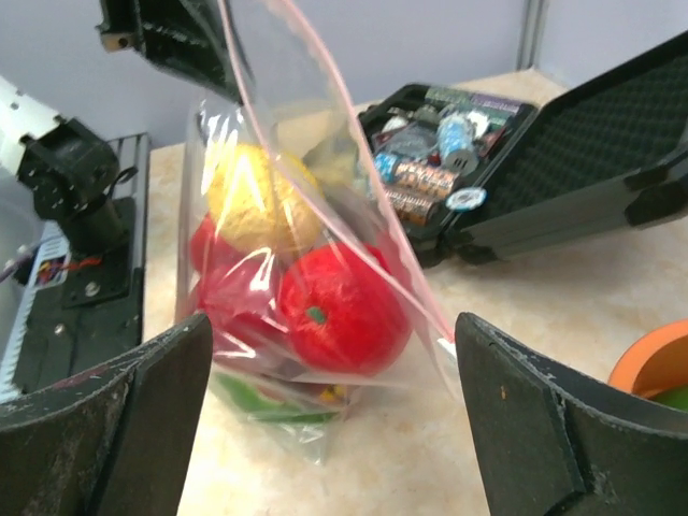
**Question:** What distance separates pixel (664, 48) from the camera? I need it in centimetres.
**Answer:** 52.1 centimetres

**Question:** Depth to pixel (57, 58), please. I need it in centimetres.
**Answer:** 69.9 centimetres

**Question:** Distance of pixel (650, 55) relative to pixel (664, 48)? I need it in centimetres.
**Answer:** 1.4 centimetres

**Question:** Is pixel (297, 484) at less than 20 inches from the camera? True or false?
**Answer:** true

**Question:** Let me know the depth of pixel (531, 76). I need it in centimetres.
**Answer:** 84.4 centimetres

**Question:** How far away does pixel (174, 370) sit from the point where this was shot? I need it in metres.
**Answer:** 0.113 metres

